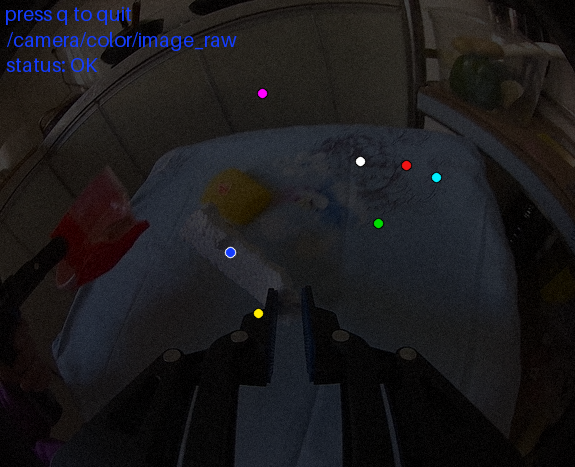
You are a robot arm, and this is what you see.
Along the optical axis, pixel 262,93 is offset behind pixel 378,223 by 46 cm.
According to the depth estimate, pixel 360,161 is 23 cm from the camera.
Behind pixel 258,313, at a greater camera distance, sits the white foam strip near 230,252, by 4 cm.
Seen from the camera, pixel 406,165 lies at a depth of 21 cm.
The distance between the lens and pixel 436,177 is 18 cm.
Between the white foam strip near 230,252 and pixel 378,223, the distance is 12 cm.
